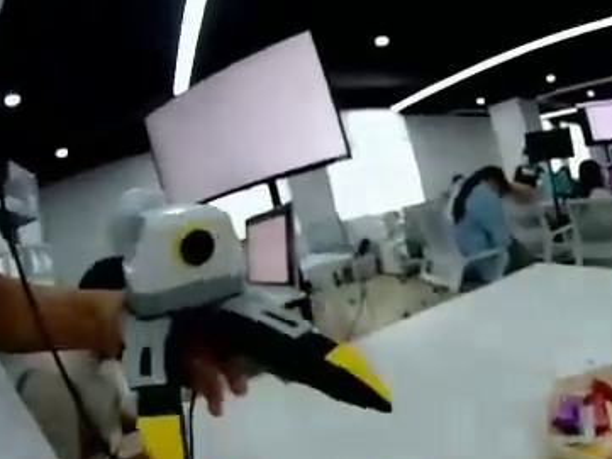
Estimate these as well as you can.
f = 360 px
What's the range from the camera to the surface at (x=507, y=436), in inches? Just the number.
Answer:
12.7
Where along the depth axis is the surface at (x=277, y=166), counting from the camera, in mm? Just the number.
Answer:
902
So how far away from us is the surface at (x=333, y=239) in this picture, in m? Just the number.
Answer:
5.128
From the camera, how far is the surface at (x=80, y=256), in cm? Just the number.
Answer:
374.2
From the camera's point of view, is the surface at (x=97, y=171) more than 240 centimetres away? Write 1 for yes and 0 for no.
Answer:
1
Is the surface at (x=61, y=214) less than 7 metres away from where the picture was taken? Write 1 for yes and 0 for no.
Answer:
1
